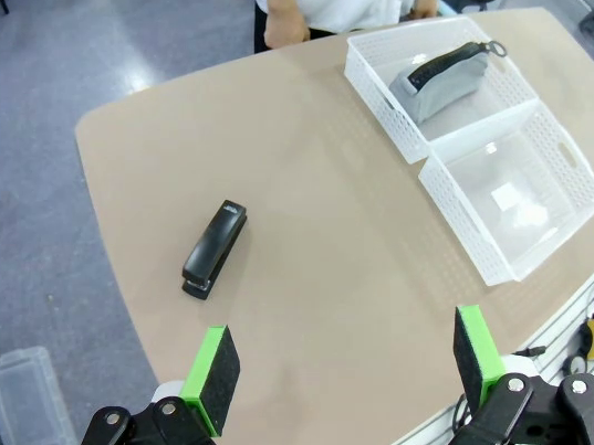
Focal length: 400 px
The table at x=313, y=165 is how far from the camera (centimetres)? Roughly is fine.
The table at x=313, y=165 sits about 56 cm away.
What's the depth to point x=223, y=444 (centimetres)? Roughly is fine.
40 cm or so.
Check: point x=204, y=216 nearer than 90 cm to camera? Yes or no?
Yes
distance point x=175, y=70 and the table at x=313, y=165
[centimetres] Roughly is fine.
The distance is about 147 cm.
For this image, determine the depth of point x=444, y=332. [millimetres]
It's 489 mm away.
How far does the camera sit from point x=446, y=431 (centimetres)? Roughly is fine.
About 55 cm.
